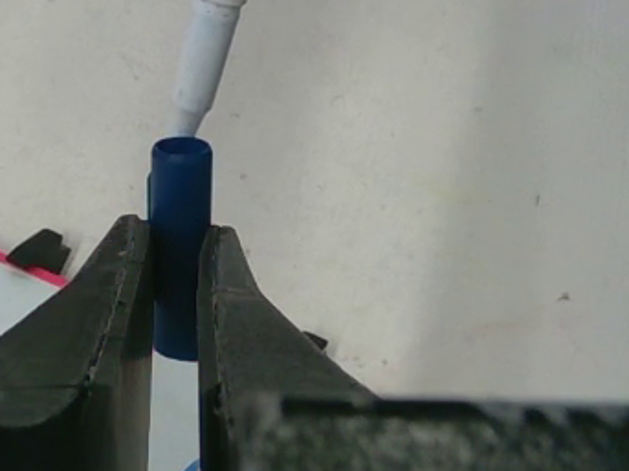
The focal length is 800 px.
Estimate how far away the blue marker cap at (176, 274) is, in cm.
14.5
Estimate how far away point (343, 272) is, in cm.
40.4
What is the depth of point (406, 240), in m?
0.40
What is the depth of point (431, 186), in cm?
41.3
